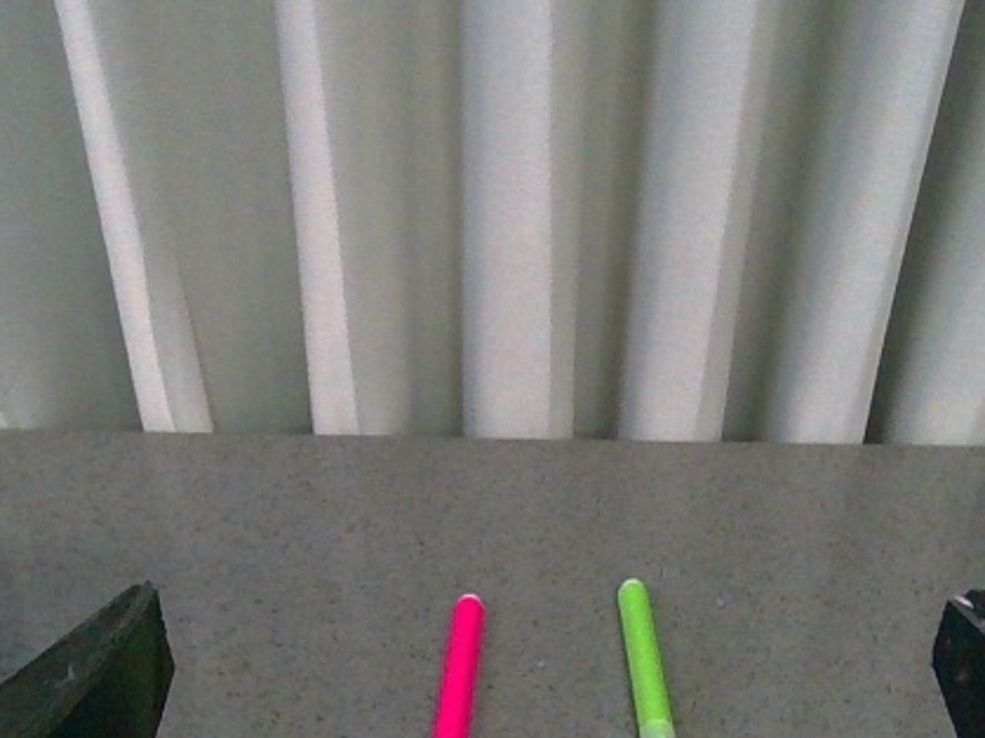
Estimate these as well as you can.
<question>One statement says the green marker at (650,687) is right of the image centre; another says it is left. Which should be accepted, the first or the second?</question>
<answer>The first.</answer>
<question>If this photo were rotated 90 degrees clockwise, would the pink pen at (454,699) end up below or above the green marker at (650,687)?</question>
<answer>Above.</answer>
